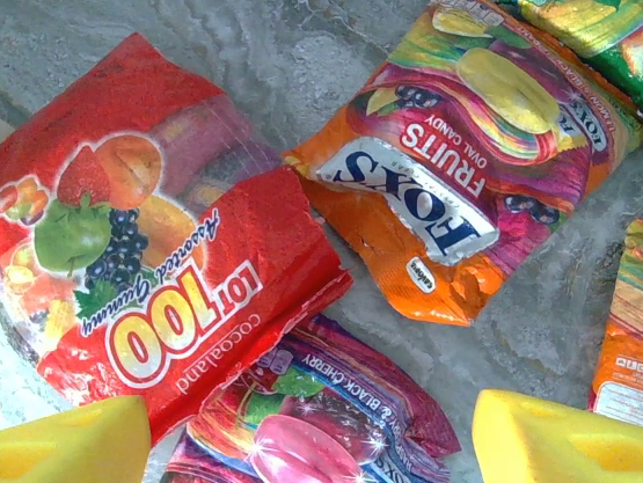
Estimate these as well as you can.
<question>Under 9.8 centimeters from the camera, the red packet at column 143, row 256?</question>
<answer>No.</answer>
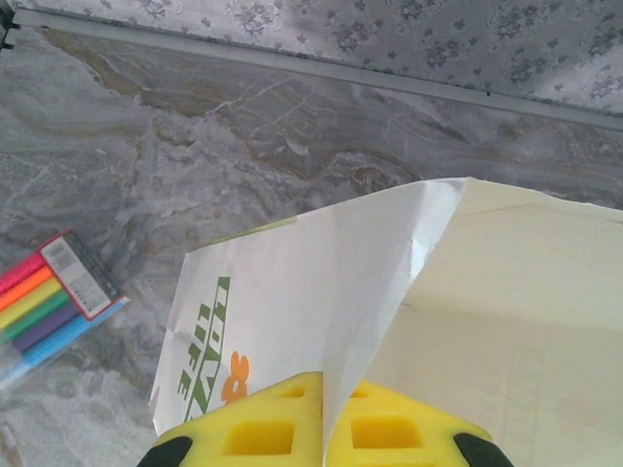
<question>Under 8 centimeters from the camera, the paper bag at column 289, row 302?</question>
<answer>No.</answer>
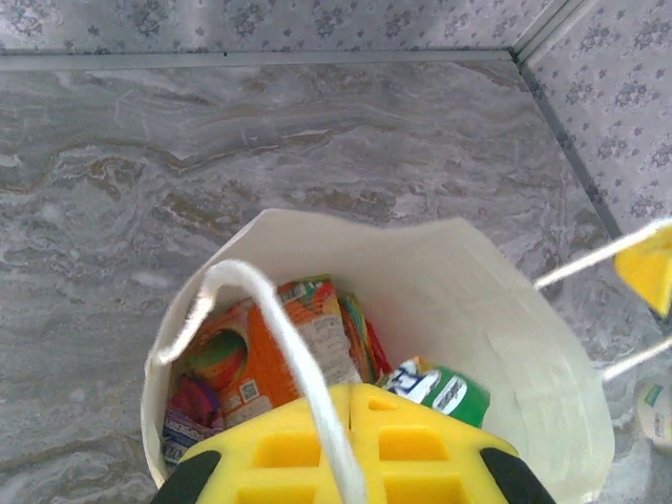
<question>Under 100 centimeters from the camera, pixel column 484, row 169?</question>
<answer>Yes.</answer>
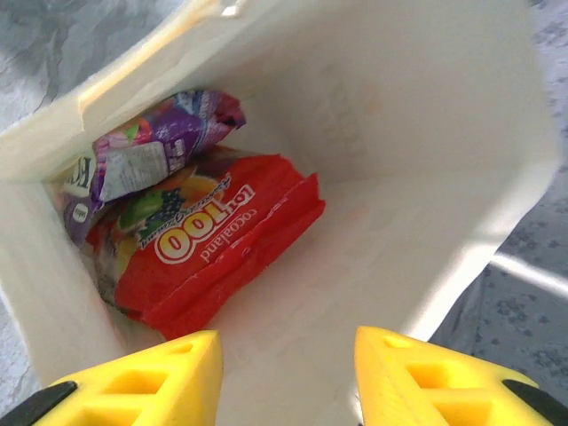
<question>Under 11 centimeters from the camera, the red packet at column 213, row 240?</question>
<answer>No.</answer>
